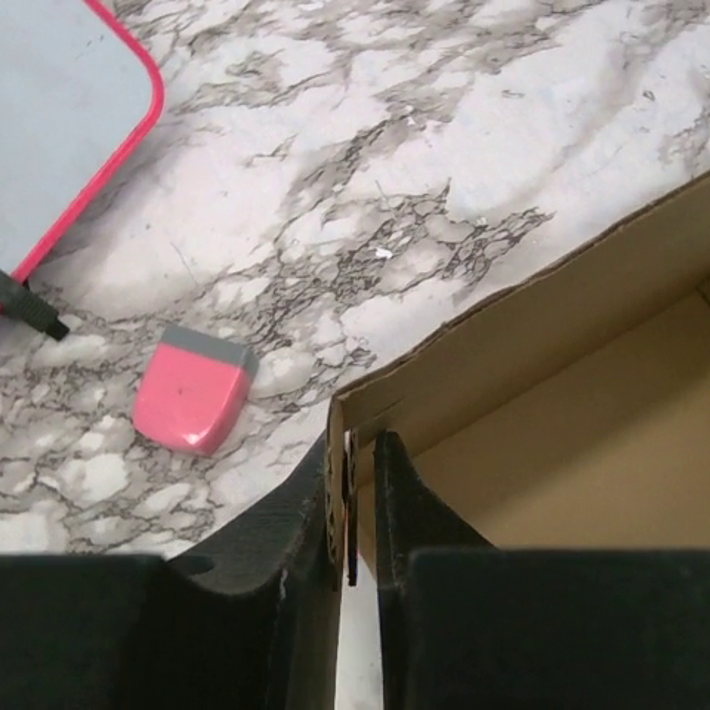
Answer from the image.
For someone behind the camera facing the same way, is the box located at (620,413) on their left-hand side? no
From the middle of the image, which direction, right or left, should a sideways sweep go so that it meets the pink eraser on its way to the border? left
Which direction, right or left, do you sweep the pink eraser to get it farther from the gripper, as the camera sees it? left
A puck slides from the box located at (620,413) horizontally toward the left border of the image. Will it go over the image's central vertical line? yes
